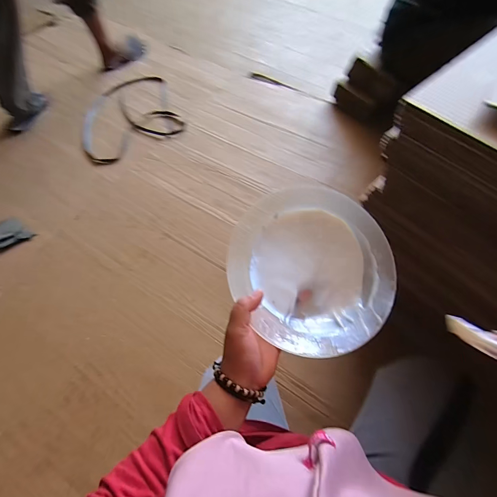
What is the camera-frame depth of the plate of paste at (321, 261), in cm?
39.6
